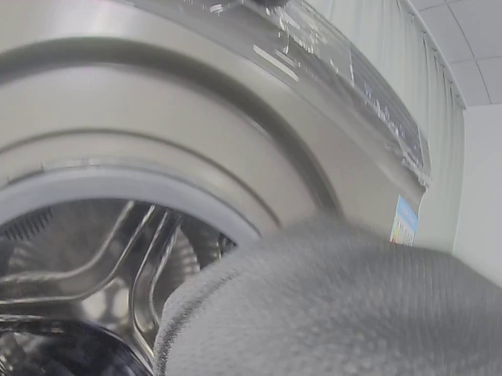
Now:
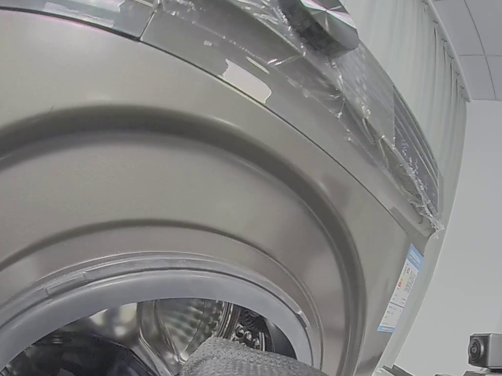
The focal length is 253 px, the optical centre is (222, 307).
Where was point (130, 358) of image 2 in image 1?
[128, 358]
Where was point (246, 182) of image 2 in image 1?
[197, 101]
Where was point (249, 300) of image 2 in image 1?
[209, 214]
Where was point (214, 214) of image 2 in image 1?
[168, 127]
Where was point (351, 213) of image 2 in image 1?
[316, 142]
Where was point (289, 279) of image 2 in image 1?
[257, 204]
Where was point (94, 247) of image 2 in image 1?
[54, 148]
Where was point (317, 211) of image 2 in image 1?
[278, 134]
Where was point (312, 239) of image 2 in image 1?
[277, 163]
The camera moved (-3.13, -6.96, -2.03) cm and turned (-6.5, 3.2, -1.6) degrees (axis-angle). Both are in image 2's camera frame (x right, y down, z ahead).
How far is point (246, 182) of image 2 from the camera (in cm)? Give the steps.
In image 1: (197, 101)
Lens distortion: too large to triangulate
Depth ≈ 13.2 cm
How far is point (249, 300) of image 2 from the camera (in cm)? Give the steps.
In image 1: (209, 214)
Lens distortion: small
With the camera's turn undone = (209, 214) rotated by (6.5, -3.2, 1.6) degrees = (197, 179)
Shift in y = 179 − 300 = -121 px
Pixels from centre = 179 − 307 = -128 px
Depth = (focal length × move down − pixels from centre × move ahead) ÷ shift = (253 × (-6.96) − (-128) × (-2.03)) ÷ (-121) = (-1760.88 − 259.84) ÷ (-121) = -2020.72 ÷ (-121) = 16.7 cm
